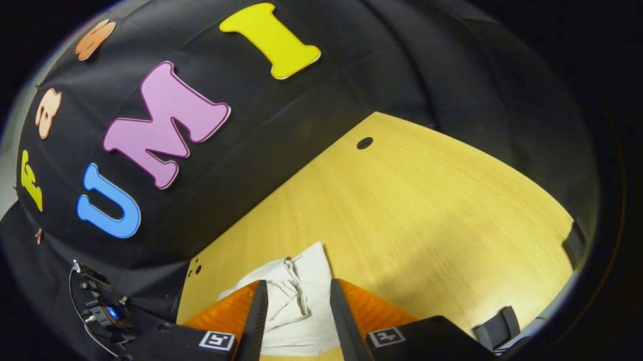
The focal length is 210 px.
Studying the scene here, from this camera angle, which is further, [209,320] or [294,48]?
[294,48]

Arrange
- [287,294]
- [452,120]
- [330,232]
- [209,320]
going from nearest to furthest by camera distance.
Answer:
[209,320]
[287,294]
[330,232]
[452,120]

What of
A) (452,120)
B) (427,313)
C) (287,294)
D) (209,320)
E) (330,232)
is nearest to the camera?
(209,320)

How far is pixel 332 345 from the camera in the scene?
0.195 meters

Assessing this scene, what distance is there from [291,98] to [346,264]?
0.507 metres

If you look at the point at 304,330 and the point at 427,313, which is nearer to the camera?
the point at 427,313

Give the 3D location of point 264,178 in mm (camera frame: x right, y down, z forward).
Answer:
(-190, -9, 660)

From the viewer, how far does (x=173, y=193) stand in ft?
1.755

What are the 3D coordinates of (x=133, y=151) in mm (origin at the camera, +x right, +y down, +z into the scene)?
(-557, -119, 405)

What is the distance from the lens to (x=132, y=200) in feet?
1.522

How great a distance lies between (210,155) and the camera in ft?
1.754

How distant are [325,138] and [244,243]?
1.555ft

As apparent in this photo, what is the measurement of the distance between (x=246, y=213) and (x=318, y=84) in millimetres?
571

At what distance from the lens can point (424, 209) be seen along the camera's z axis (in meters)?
0.313

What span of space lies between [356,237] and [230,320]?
1.027 feet

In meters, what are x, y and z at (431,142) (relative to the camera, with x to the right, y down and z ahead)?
(0.255, -0.101, 0.408)

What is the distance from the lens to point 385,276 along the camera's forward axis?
0.267 meters

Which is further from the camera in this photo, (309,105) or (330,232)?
(309,105)

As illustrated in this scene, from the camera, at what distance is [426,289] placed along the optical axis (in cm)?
21.3

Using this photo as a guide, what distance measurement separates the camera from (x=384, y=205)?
37.9 cm

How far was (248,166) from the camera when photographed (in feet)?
2.010

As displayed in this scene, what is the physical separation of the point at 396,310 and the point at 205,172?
632 mm

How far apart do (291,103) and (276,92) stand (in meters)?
0.061
